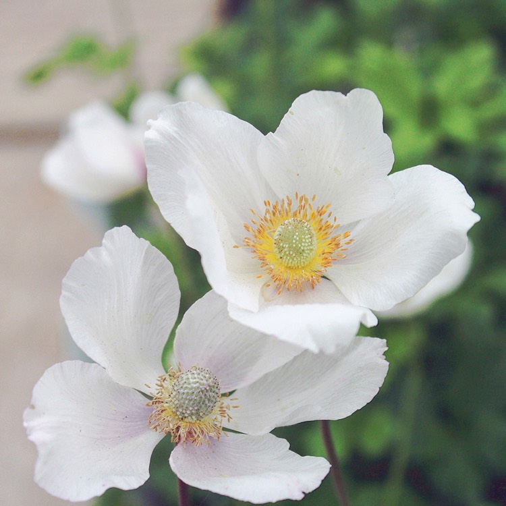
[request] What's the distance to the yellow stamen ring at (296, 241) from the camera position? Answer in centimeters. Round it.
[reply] 22cm
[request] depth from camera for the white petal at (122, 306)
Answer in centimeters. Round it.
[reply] 19cm
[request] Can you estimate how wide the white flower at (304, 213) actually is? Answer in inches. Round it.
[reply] 2in
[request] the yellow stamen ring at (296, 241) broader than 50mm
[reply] Nope
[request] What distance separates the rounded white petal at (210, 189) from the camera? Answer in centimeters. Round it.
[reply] 21cm
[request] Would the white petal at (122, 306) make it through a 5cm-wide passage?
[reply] Yep
